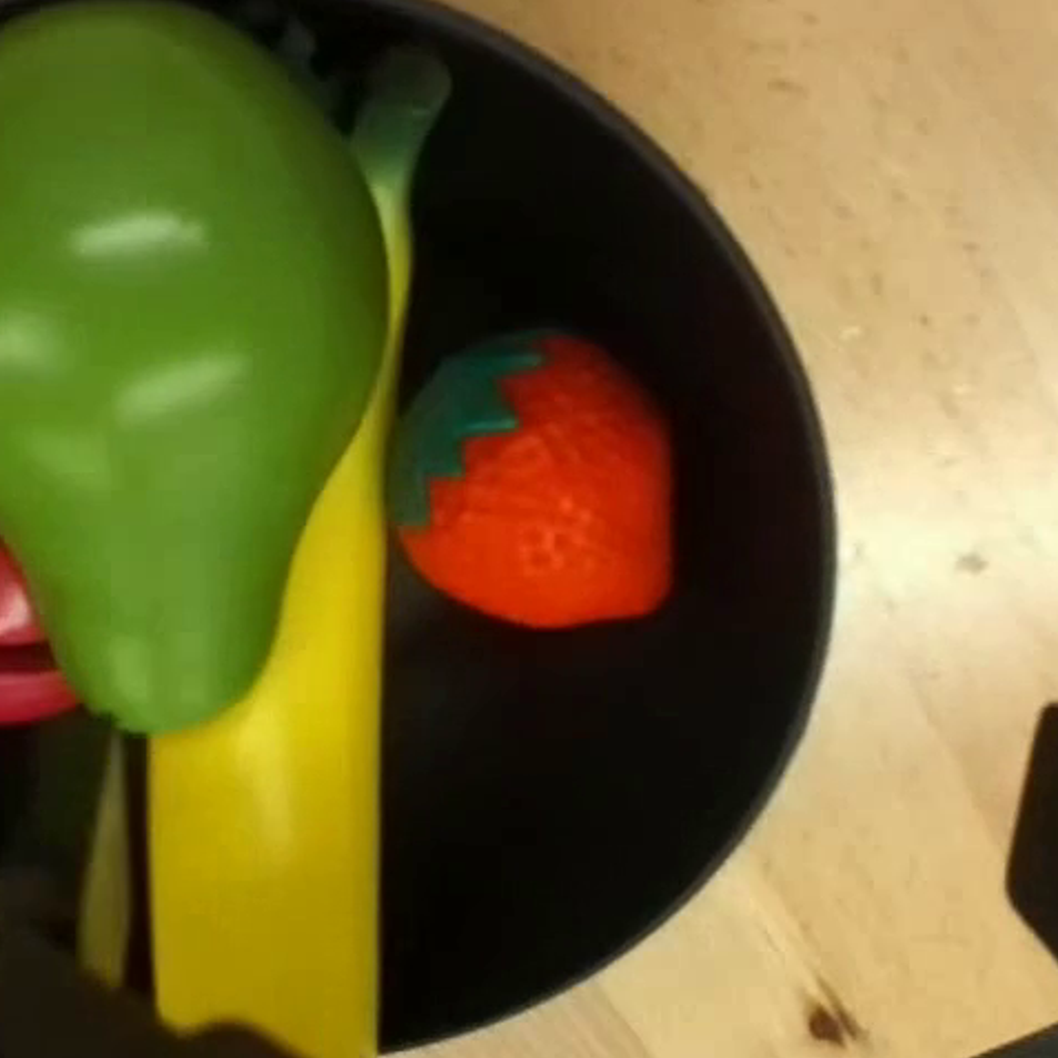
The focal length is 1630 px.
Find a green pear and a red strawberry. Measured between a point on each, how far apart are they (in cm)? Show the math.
Green pear: at (134, 322), depth ~ 18.7 cm
Red strawberry: at (555, 475), depth ~ 23.8 cm
Difference across the image ~ 5.6 cm
Depth difference = 23.8 - 18.7 = 5.1 cm
Straight-line distance = sqrt(difference across the image**2 + depth difference**2) = sqrt(5.6**2 + 5.1**2) = 7.6 cm
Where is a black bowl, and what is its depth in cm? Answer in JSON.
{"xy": [613, 810], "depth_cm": 27.3}
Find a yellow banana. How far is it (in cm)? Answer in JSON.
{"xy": [271, 852], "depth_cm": 25.1}
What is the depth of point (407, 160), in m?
0.227
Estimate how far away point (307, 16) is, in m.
0.208
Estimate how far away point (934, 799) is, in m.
0.325
